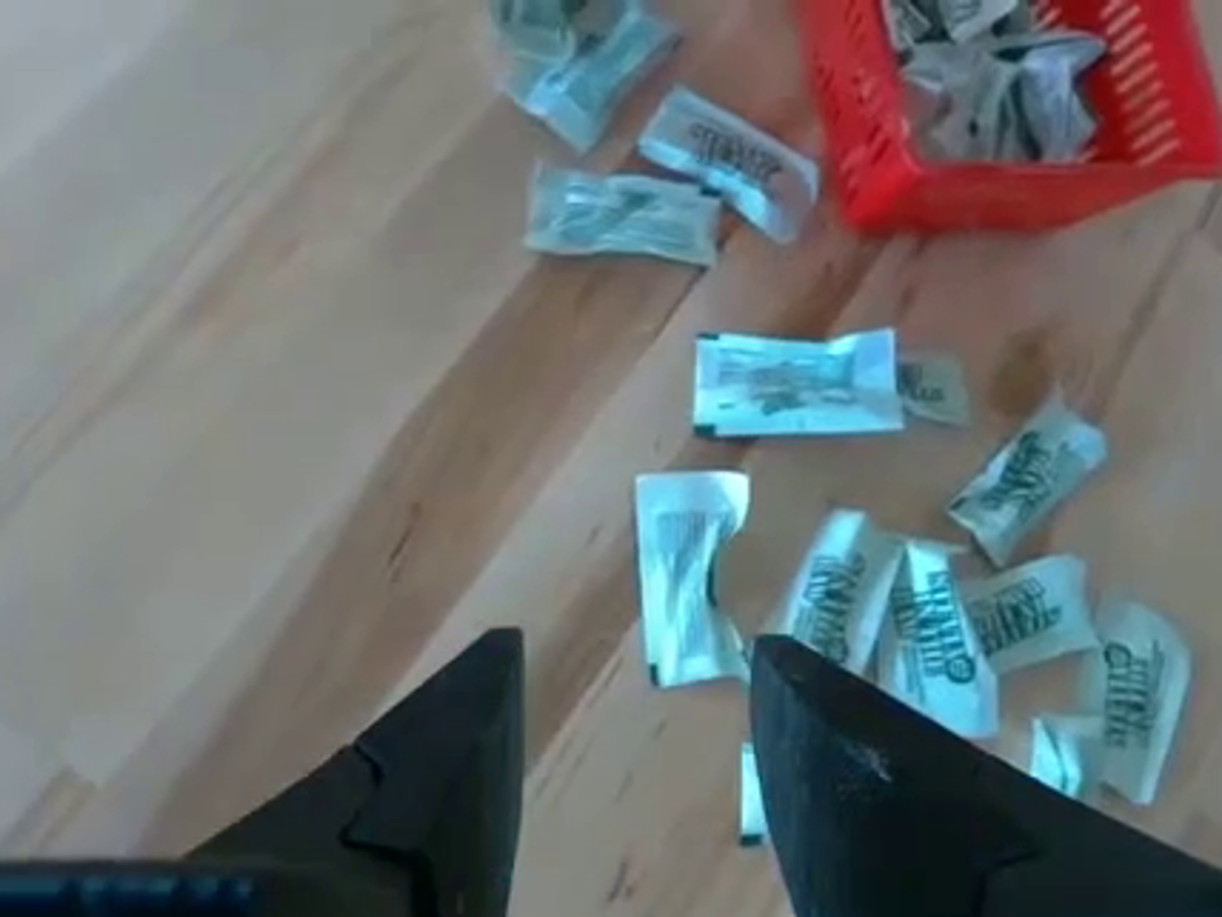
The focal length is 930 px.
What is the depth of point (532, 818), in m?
0.251
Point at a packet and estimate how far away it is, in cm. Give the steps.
Location: (689, 501)
Edges: (692, 472), (692, 681)
Apparent size = 681 - 472 = 209 px
True size: about 6.1 cm
Distance from the camera = focal length * true size / apparent size = 930 * 6.1 / 209 = 27.1 cm
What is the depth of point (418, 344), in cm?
27.4
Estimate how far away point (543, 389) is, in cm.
27.8
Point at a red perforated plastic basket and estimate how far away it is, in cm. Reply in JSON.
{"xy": [1160, 144], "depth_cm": 29.5}
